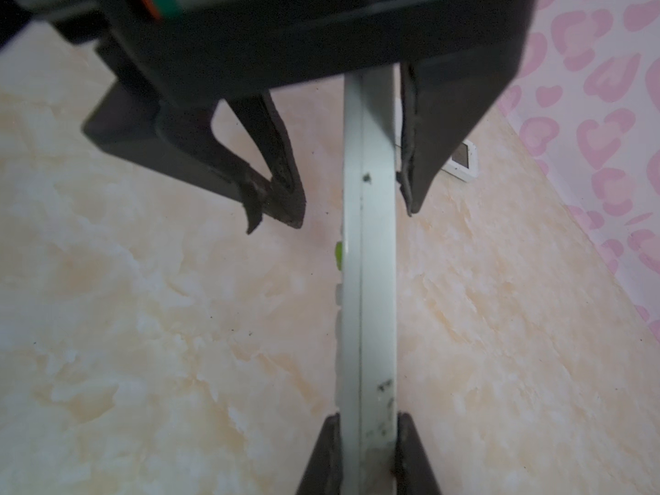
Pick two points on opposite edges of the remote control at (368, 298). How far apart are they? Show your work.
True size ≈ 1.5 cm
Endpoints: (340, 298), (395, 299)
Size in pixels = √((395 - 340)² + (299 - 298)²) = 55 px
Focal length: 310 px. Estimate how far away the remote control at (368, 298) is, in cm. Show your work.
Distance from the camera = focal length · true size / size in pixels = 310 · 1.5 / 55 = 8.5 cm
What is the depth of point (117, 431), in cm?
16.7
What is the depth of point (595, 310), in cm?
43.5
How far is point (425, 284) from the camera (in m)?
0.30
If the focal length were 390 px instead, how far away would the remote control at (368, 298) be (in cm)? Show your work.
Distance from the camera = focal length · true size / size in pixels = 390 · 1.5 / 55 = 10.6 cm
